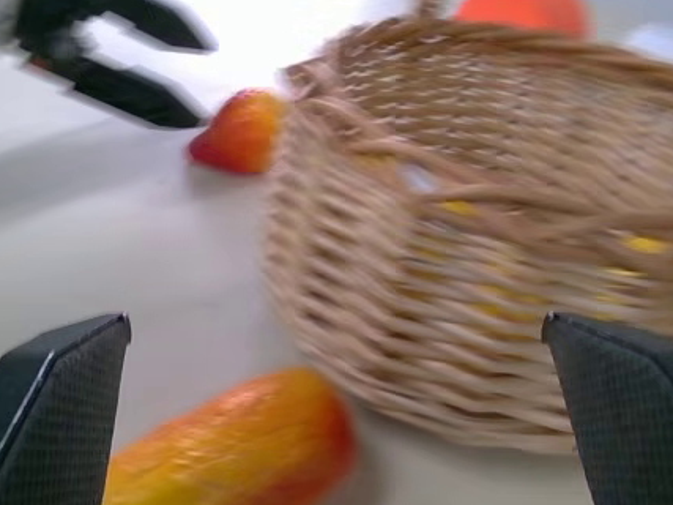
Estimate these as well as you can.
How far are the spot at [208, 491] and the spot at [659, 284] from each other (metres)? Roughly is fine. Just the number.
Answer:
0.14
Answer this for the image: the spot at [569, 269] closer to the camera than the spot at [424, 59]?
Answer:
Yep.
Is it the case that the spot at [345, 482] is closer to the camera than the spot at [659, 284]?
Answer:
Nope.
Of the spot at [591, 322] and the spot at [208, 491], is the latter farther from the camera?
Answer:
Yep.
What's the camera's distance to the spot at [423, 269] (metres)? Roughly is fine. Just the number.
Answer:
0.20
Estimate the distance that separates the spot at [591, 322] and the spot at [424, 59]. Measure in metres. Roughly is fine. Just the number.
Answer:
0.25
